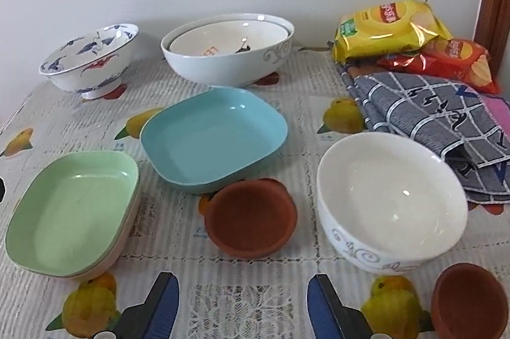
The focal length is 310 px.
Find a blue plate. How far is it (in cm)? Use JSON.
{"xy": [212, 137], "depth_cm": 33.9}
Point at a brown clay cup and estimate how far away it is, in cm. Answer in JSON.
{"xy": [249, 216], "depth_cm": 25.7}
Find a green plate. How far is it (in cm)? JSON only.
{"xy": [71, 211], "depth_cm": 28.8}
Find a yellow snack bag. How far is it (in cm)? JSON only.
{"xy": [385, 28], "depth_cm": 36.6}
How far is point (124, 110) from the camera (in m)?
0.410
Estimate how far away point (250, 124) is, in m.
0.343
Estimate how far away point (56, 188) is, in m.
0.303
